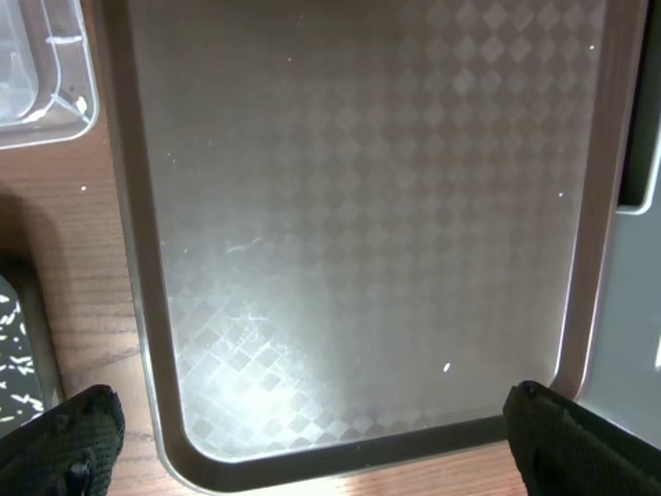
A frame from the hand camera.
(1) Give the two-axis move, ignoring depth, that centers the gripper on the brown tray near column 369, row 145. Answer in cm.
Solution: 3.4 centimeters to the right, 1.2 centimeters up
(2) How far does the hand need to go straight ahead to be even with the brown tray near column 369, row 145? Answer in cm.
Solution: ~18.6 centimeters
